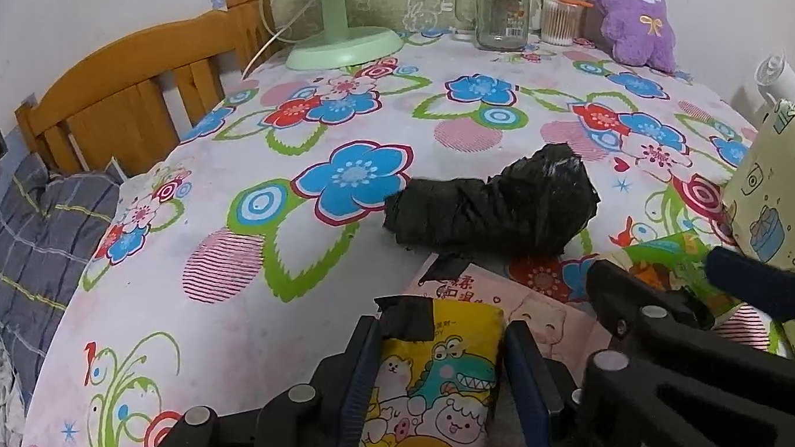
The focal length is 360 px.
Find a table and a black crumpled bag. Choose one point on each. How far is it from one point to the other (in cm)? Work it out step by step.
Table: pixel (214, 245), depth ≈ 19.3 cm
Black crumpled bag: pixel (494, 209), depth ≈ 17.3 cm
Offset in the image plane ≈ 16.8 cm
Depth offset = 19.3 − 17.3 = 2.0 cm
Total distance = √(offset in the image plane² + depth offset²) = √(16.8² + 2.0²) = 16.9 cm
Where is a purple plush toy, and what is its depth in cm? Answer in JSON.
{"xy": [636, 12], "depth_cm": 41.1}
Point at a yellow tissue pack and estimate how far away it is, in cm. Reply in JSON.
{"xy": [431, 401], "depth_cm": 10.2}
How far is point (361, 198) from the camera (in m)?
0.22
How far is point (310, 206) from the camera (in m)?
0.22
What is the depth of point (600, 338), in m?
0.14
